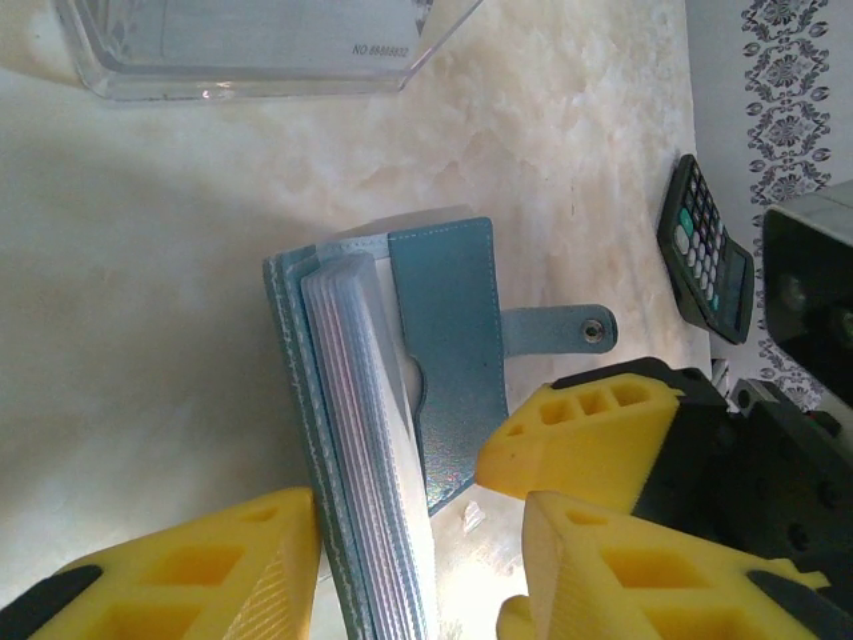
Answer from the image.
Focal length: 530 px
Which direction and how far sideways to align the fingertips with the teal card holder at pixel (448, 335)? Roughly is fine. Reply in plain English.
1 cm right or so.
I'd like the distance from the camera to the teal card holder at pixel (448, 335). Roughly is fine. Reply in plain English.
19 cm.
